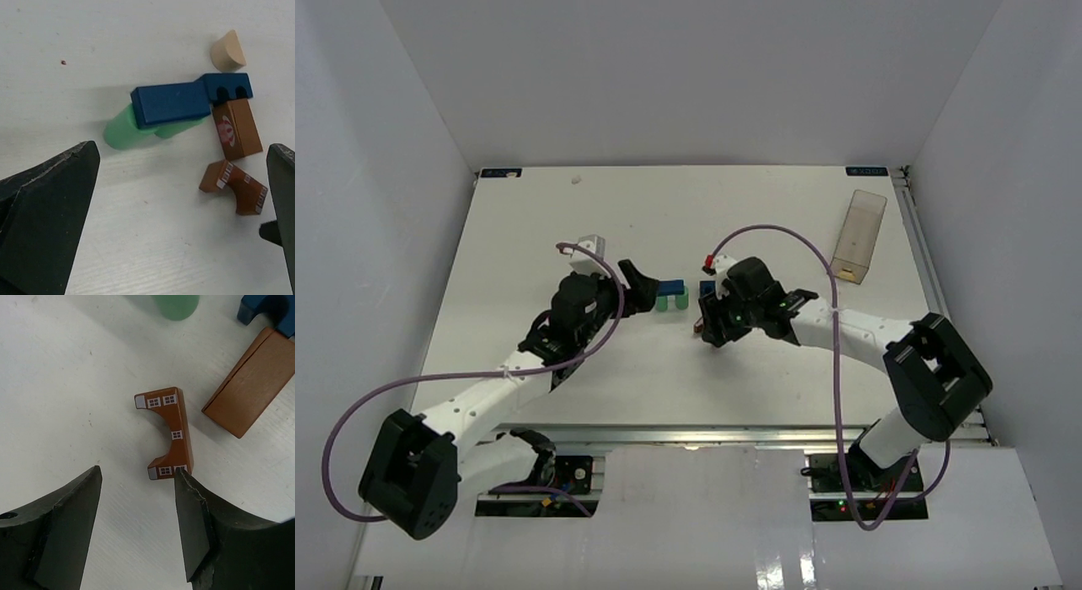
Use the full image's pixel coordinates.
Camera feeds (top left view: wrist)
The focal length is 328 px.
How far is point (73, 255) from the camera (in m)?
0.123
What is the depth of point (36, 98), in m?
0.273
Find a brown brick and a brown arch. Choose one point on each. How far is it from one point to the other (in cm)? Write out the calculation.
Brown brick: pixel (236, 128), depth ≈ 33.5 cm
Brown arch: pixel (233, 187), depth ≈ 33.9 cm
Difference in the image plane ≈ 6.1 cm
Depth difference = 33.9 - 33.5 = 0.4 cm
Straight-line distance = √(difference in the image plane² + depth difference²) = √(6.1² + 0.4²) = 6.1 cm
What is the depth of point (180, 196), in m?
0.314
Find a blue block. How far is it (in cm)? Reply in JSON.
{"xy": [170, 101], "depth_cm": 25.0}
